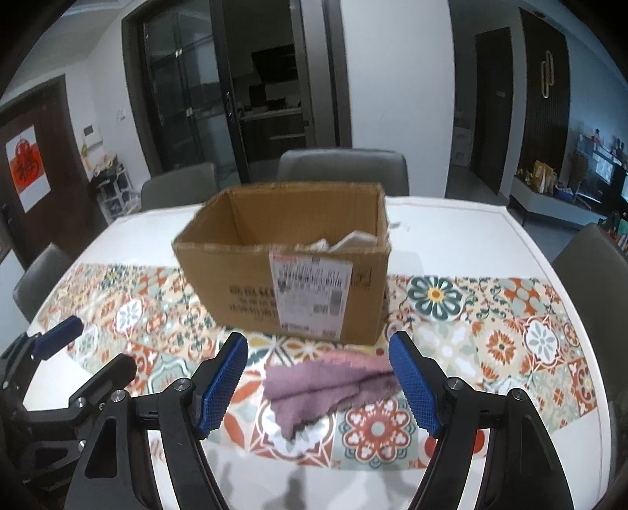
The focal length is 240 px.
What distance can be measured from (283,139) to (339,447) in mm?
3435

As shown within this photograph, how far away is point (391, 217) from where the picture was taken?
1.688 ft

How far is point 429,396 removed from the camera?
6.9cm

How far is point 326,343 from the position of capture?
11.79 inches

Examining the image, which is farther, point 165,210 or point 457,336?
point 165,210

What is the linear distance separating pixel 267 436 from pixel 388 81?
1.431m

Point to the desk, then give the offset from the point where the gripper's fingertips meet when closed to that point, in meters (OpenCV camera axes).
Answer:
[490,235], offset (0.384, -0.114, 0.305)

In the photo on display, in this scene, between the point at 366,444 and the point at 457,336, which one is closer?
the point at 366,444

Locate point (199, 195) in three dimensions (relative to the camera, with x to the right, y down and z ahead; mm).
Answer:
(-386, -246, 698)

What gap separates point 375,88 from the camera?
97.9cm

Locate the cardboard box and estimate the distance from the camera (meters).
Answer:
(286, 270), 0.217 meters

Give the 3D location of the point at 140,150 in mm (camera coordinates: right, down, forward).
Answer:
(-1378, -936, 1333)

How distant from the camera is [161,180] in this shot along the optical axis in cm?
69.5

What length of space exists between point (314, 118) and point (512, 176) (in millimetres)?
2040

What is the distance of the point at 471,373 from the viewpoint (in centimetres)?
23.6

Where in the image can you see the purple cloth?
(326, 381)

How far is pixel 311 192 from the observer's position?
312 mm

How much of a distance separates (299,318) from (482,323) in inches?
10.30

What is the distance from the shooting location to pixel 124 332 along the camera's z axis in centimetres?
32.8

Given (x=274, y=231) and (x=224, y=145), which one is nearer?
(x=274, y=231)
